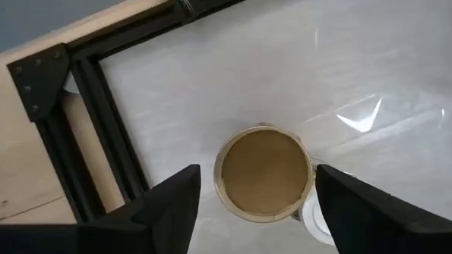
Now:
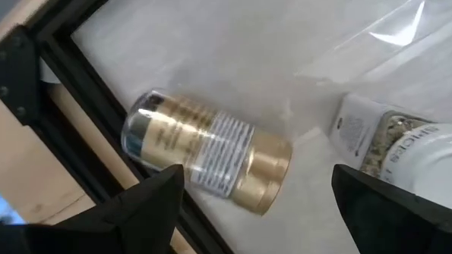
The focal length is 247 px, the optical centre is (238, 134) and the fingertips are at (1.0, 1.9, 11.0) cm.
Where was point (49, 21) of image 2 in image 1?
[89, 46]
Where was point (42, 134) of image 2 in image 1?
[44, 133]
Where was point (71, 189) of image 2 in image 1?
[47, 191]
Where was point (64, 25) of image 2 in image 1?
[99, 52]
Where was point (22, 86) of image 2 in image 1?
[45, 89]
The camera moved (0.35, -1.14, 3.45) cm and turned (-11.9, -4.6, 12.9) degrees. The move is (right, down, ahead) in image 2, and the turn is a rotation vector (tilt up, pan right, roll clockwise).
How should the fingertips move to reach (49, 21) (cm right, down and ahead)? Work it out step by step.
Match in image 1: (89, 46)
Lens distortion: small
Without the rotation = (89, 46) rotated by (11.9, 4.6, -12.9) degrees = (82, 26)
Shift in x = 82 − 49 = 33 px
Pixels from centre = 82 − 238 = -156 px
Depth = (focal length × move right − pixels from centre × move ahead) / shift = (247 × 0.35 − (-156) × 3.45) / 33 = (86.45 − (-538.2)) / 33 = 624.65 / 33 = 18.9 cm
Right of the camera ≈ -14.7 cm
Down from the camera ≈ -8.8 cm
Offset = (right, down, depth) − fingertips = (-14.7, -8.8, 18.9) − (1.0, 1.9, 11.0) = (-15.7, -10.7, 7.9) cm
If I closed now, would that point be between the fingertips? no
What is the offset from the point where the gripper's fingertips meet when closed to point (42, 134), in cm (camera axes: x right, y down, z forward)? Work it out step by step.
Match in image 1: (44, 133)
Lens distortion: small
Without the rotation = (44, 133) rotated by (11.9, 4.6, -12.9) degrees = (72, 122)
Shift in x = 72 − 42 = 30 px
Pixels from centre = 72 − 238 = -166 px
Depth = (focal length × move right − pixels from centre × move ahead) / shift = (247 × 0.35 − (-166) × 3.45) / 30 = (86.45 − (-572.7)) / 30 = 659.15 / 30 = 22.0 cm
Right of the camera ≈ -17.7 cm
Down from the camera ≈ 0.0 cm
Offset = (right, down, depth) − fingertips = (-17.7, 0.0, 22.0) − (1.0, 1.9, 11.0) = (-18.7, -1.9, 11.0) cm
If I closed now, would that point be between the fingertips? no
